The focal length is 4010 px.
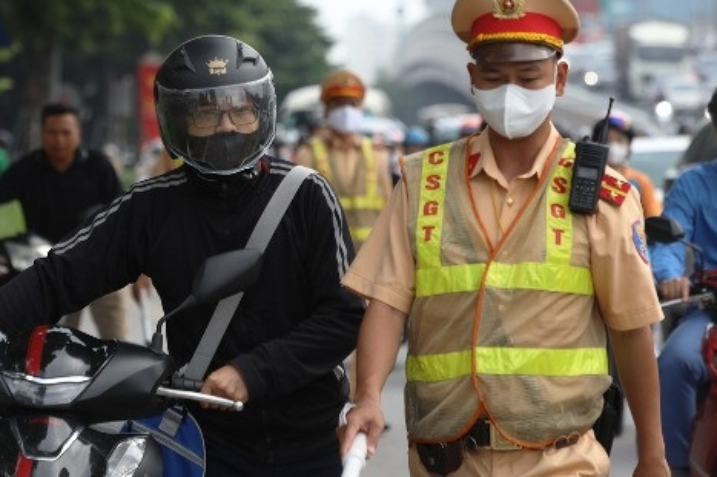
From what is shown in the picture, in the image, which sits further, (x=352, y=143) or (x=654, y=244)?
(x=352, y=143)

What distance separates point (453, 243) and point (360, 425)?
713 mm

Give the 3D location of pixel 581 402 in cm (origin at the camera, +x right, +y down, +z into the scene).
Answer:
(46, 34, 836)

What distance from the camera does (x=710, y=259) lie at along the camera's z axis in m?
13.1

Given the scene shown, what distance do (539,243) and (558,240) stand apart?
42 mm

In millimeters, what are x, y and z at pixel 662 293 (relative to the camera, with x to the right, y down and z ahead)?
(943, 171, 12462)

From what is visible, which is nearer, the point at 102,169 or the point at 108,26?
the point at 102,169

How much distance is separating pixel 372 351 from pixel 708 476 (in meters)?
4.26

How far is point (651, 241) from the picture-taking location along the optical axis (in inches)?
469

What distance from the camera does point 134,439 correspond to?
25.5 feet

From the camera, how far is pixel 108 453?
762 cm

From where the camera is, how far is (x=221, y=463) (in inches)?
354

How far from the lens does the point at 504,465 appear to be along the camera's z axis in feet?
27.2

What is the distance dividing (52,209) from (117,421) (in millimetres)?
11557

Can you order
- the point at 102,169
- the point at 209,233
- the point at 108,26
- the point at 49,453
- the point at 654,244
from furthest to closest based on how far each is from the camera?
the point at 108,26
the point at 102,169
the point at 654,244
the point at 209,233
the point at 49,453

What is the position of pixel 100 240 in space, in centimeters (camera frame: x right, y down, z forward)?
(-59, 0, 915)

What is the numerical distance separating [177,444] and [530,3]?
46.5 inches

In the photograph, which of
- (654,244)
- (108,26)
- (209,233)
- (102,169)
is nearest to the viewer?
(209,233)

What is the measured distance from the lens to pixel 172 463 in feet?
27.6

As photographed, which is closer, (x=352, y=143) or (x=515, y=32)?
(x=515, y=32)

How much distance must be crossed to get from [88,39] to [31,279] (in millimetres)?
59237

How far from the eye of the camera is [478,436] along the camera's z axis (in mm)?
8296

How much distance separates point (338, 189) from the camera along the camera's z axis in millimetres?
21409
